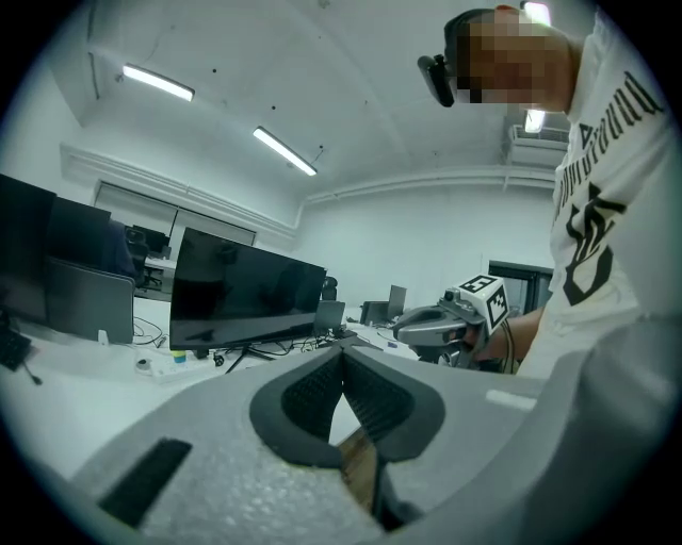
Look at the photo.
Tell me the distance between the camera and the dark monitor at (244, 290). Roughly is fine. About 0.5 m
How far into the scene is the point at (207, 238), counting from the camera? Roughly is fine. About 0.4 m
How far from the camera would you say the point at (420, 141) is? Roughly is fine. About 2.0 m
